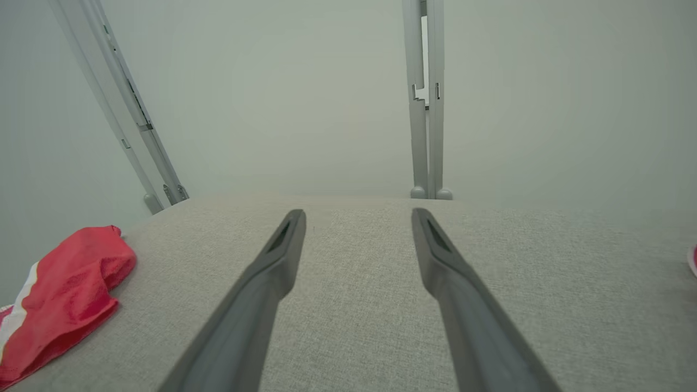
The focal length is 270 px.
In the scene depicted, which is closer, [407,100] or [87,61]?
[407,100]

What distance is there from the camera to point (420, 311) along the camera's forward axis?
0.760ft

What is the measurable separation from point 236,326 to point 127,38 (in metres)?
1.243

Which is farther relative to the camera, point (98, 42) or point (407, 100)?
point (98, 42)

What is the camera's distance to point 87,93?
849mm

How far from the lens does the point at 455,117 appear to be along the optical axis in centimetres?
61.6

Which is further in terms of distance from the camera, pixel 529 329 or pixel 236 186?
pixel 236 186

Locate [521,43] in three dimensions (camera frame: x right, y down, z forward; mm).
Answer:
(337, -293, 507)

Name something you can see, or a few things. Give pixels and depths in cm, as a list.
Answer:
- folded garment (65, 294): 29.0 cm

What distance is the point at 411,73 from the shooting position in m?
0.618

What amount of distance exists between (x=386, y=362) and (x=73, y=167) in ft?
3.682

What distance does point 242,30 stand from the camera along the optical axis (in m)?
0.723

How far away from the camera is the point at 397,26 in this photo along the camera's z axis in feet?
1.918

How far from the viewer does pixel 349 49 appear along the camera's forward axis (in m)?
0.645

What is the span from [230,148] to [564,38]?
3.114ft

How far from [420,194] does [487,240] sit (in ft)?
1.461

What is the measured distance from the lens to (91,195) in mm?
872

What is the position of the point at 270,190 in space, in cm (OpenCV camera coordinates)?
(-27.7, -1.5, 96.3)
